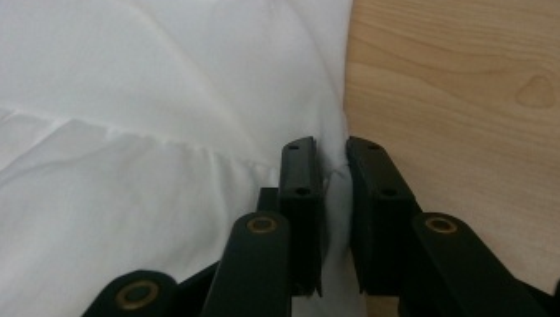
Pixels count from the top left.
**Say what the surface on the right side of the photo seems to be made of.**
Wood or wood-look laminate

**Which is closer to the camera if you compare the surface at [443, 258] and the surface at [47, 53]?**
I'd say the surface at [443, 258].

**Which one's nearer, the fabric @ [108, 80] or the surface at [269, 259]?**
The surface at [269, 259] is the nearer one.

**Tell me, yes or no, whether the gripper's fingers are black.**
Yes, the gripper's fingers are black.

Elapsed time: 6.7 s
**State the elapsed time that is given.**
6.7 s

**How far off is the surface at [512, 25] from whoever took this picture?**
It's roughly 13 centimeters from the lens.

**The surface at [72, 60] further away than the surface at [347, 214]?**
Yes

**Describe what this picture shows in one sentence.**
A black two-fingered gripper is closed around the edge of a white cloth lying on a light wood-grain surface.

